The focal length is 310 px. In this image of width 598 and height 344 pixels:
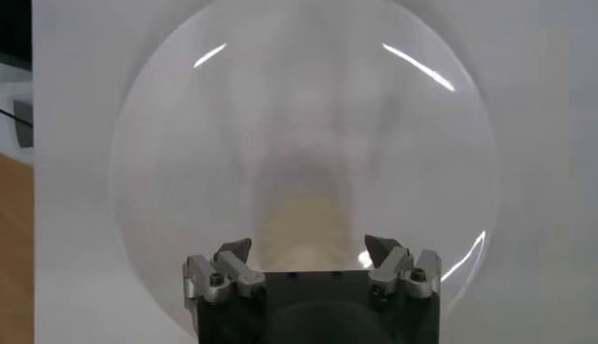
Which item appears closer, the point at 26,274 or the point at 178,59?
the point at 178,59

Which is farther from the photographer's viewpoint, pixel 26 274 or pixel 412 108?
pixel 26 274

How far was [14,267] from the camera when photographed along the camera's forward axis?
1021mm

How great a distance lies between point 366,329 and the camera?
0.12m

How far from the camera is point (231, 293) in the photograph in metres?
0.14

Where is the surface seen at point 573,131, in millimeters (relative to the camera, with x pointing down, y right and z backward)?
(-37, 251, -279)

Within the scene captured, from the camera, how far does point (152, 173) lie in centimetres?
25.9

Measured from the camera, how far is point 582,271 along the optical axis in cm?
26.8

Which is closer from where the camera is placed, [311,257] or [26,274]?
[311,257]

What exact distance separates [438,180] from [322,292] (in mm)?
174

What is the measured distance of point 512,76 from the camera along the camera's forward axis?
0.28m

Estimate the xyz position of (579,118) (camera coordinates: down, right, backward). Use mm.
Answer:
(-49, 258, -280)

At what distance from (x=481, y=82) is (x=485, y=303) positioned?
0.20 metres

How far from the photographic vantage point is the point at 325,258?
0.27 metres

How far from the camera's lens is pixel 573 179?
0.28 m

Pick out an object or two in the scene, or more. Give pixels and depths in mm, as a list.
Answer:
- bun (304, 220): 268 mm

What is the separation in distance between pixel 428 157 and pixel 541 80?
0.13 m

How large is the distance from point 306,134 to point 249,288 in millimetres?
162
